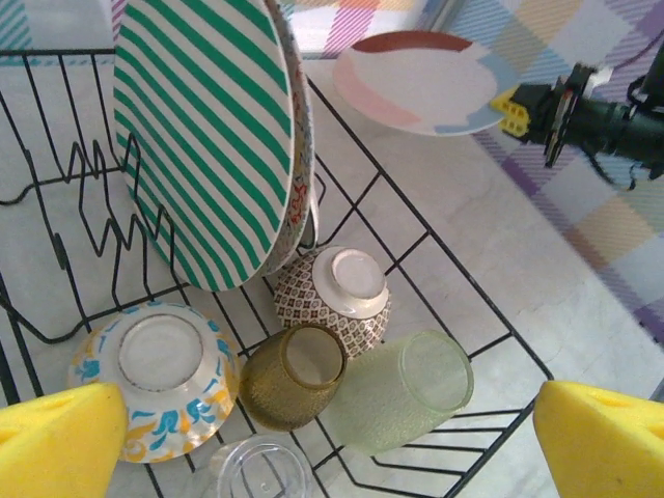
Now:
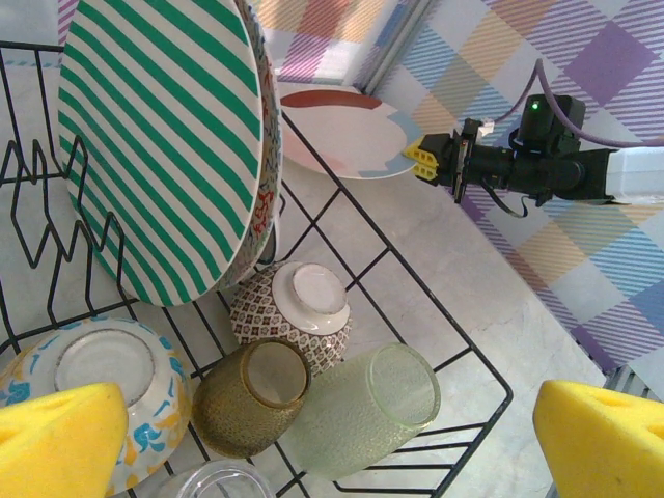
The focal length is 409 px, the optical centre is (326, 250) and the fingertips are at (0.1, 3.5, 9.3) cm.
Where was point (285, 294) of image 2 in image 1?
[324, 279]
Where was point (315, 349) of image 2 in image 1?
[354, 331]
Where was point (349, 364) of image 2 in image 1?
[383, 349]
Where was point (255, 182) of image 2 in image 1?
[288, 177]
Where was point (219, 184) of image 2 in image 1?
[256, 179]
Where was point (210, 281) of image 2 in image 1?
[250, 270]
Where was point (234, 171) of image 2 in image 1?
[269, 167]
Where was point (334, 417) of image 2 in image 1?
[369, 399]
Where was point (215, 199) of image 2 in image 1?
[253, 193]
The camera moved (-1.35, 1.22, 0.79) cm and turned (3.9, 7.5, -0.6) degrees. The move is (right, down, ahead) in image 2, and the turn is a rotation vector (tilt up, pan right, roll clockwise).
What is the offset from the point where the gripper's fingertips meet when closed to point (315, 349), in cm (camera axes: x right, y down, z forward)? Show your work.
Match in image 1: (354, 331)
Lens distortion: small
Without the rotation = (354, 331) rotated by (-3.9, -7.5, 0.6) degrees = (299, 360)
Parallax in x = 299 − 315 = -16 px
Pixels from centre = 299 − 326 = -27 px
Depth = (focal length × move right − pixels from centre × move ahead) / parallax = (409 × (-1.35) − (-27) × 0.79) / (-16) = (-552.15 − (-21.33)) / (-16) = -530.82 / (-16) = 33.2 cm
Right of the camera = (x − centre x) × depth / focal length = (315 − 326) × 33.2 / 409 = -0.9 cm
Down from the camera = (y − centre y) × depth / focal length = (349 − 250) × 33.2 / 409 = 8.0 cm
From the fingertips = (right, down, depth) − fingertips = (-0.9, 8.0, 33.2) − (0.1, 3.5, 9.3) = (-1.0, 4.5, 23.9) cm
If I closed now, would that point be between the fingertips? no
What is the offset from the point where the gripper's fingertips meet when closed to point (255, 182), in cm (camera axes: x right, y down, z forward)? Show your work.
Match in image 1: (288, 177)
Lens distortion: small
Without the rotation = (288, 177) rotated by (-3.9, -7.5, 0.6) degrees = (234, 204)
Parallax in y = 204 − 182 = 22 px
Pixels from centre = 204 − 250 = -46 px
Depth = (focal length × move down − pixels from centre × move ahead) / parallax = (409 × 1.22 − (-46) × 0.79) / 22 = (498.98 − (-36.34)) / 22 = 535.32 / 22 = 24.3 cm
Right of the camera = (x − centre x) × depth / focal length = (255 − 326) × 24.3 / 409 = -4.2 cm
Down from the camera = (y − centre y) × depth / focal length = (182 − 250) × 24.3 / 409 = -4.0 cm
From the fingertips = (right, down, depth) − fingertips = (-4.2, -4.0, 24.3) − (0.1, 3.5, 9.3) = (-4.3, -7.5, 15.0) cm
If I closed now, would that point be between the fingertips? no
